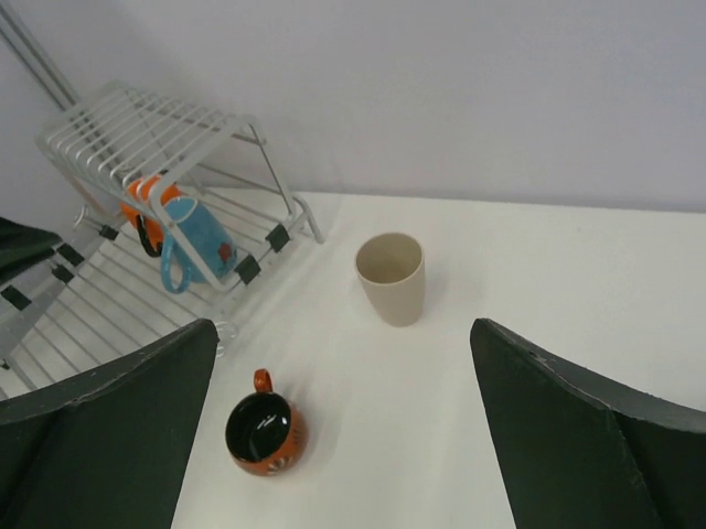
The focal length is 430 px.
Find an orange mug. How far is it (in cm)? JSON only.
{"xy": [266, 427], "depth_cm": 47.3}
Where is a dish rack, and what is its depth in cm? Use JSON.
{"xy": [102, 305], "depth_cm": 67.6}
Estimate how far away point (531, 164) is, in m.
0.583
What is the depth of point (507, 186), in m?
0.622
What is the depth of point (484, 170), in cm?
61.3
